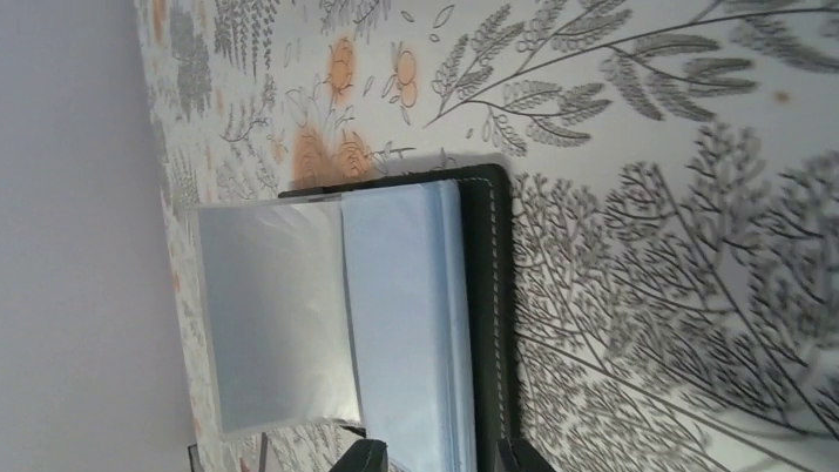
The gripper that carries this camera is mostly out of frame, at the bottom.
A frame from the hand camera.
| tool-frame move to the black cover at (x=485, y=187) (metres; positive means right and down and forward) | 0.01, -0.04, 0.05 |
